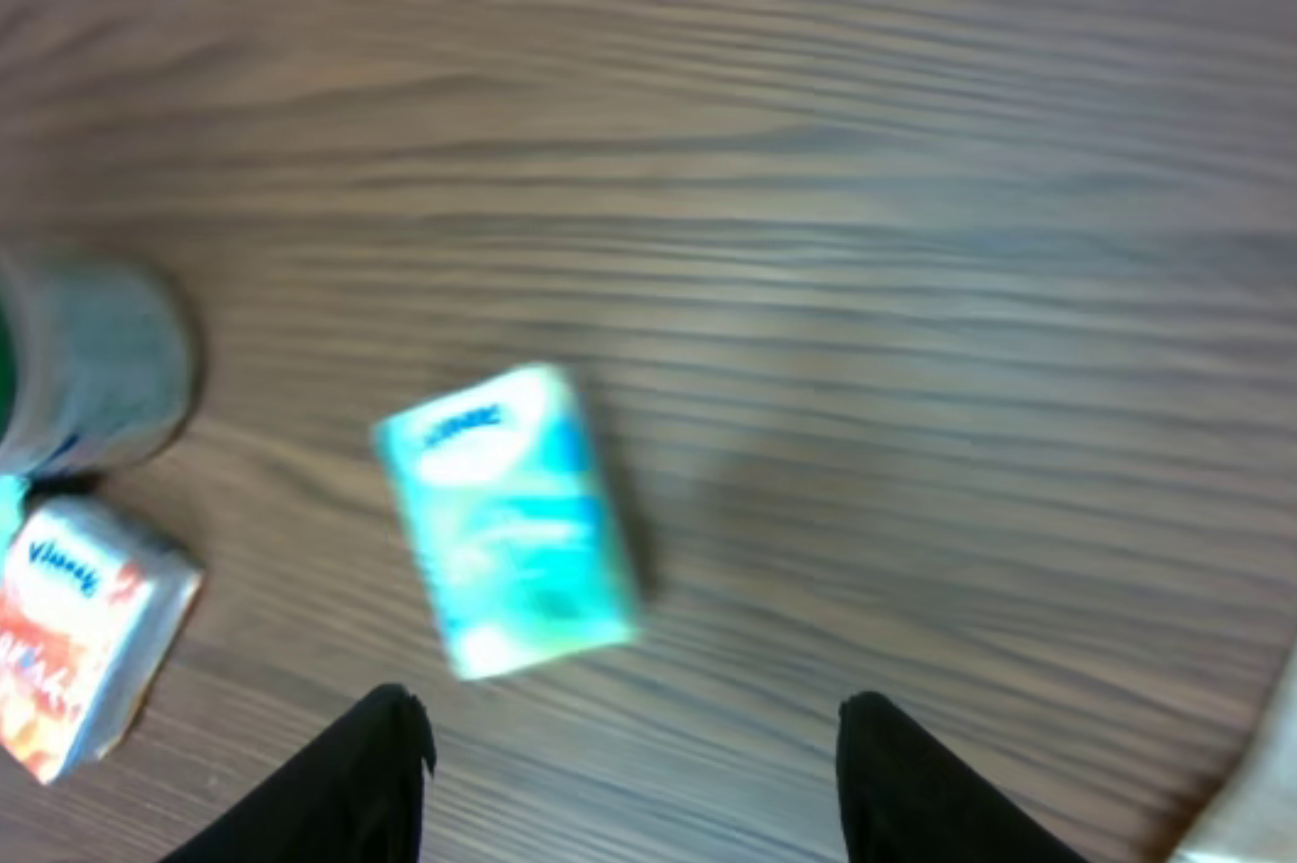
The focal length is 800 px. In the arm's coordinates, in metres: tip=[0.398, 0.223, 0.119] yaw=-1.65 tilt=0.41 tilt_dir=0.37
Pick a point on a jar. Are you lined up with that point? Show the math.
Jar: pixel (33, 342)
Where the gripper would land: (736, 539)
Error right in the picture ≈ -0.171 m
Error up in the picture ≈ 0.051 m
Picture right, in the arm's axes = (cos(yaw), sin(yaw)) = (cos(-1.65), sin(-1.65)) = (-0.079, -0.997)
Picture up, in the arm's axes = (-sin(yaw), cos(yaw)) = (0.997, -0.079)
Move = error right × picture right + error up × picture up = -0.171 × (-0.079, -0.997) + 0.051 × (0.997, -0.079) = (0.064, 0.166) m
Goal = tip + move = (0.398, 0.223) + (0.064, 0.166) = (0.462, 0.389) m
Distance to move = √(0.064² + 0.166²) = 0.178 m
Lined up (within 0.02 m)? 0.178 ≥ 0.02, so no
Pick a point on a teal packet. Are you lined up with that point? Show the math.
Teal packet: pixel (486, 452)
Where the gripper would land: (736, 539)
Error right in the picture ≈ -0.060 m
Error up in the picture ≈ 0.024 m
Picture right, in the arm's axes = (cos(yaw), sin(yaw)) = (cos(-1.65), sin(-1.65)) = (-0.079, -0.997)
Picture up, in the arm's axes = (-sin(yaw), cos(yaw)) = (0.997, -0.079)
Move = error right × picture right + error up × picture up = -0.060 × (-0.079, -0.997) + 0.024 × (0.997, -0.079) = (0.029, 0.058) m
Goal = tip + move = (0.398, 0.223) + (0.029, 0.058) = (0.427, 0.281) m
Distance to move = √(0.029² + 0.058²) = 0.065 m
Lined up (within 0.02 m)? 0.065 ≥ 0.02, so no
